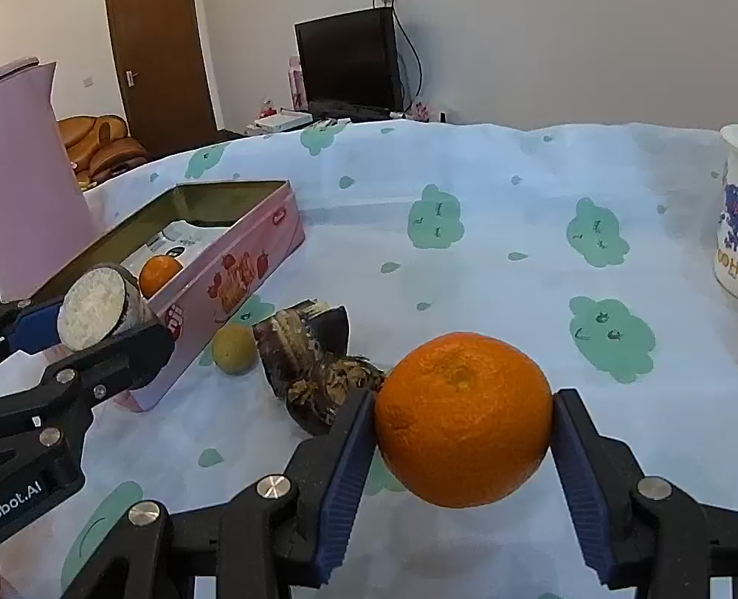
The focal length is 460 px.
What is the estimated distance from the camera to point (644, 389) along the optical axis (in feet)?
0.590

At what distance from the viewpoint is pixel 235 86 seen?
136.32 inches

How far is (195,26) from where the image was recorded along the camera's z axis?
3.618m

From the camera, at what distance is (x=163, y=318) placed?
0.785 feet

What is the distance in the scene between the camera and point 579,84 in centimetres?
115.6

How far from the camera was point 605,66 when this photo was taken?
3.456 feet

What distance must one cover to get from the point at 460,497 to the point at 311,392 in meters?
0.098

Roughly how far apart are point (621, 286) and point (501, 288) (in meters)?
0.075

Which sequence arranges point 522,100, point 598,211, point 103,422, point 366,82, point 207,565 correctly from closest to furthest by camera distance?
1. point 207,565
2. point 103,422
3. point 598,211
4. point 522,100
5. point 366,82

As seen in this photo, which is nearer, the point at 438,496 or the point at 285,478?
the point at 285,478

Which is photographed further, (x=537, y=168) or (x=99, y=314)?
(x=537, y=168)

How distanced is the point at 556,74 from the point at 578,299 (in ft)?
4.174

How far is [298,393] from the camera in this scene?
0.191 metres

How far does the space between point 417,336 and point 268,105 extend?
106.65 inches

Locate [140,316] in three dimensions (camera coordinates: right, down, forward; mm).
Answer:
(-87, 7, 157)

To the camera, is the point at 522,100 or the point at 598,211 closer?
the point at 598,211

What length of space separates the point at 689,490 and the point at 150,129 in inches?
181.80

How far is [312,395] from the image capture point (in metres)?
0.189

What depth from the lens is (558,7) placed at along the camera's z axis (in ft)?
3.530

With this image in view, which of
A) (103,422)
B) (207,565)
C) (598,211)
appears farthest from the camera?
(598,211)

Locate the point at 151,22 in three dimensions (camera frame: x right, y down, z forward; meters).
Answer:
(-2.208, -2.515, 3.356)

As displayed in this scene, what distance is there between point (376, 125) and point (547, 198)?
0.553 feet

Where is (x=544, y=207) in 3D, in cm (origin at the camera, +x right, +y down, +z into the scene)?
(13.0, -6.9, 31.7)
